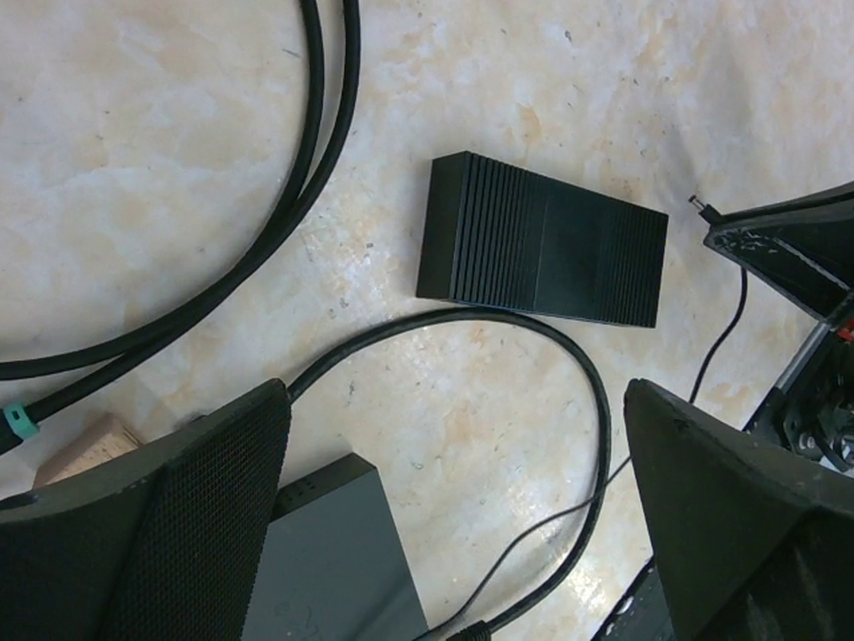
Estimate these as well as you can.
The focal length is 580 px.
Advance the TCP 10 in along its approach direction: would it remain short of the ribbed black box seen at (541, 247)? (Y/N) N
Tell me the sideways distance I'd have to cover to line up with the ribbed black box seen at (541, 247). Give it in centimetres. 4.0 cm to the right
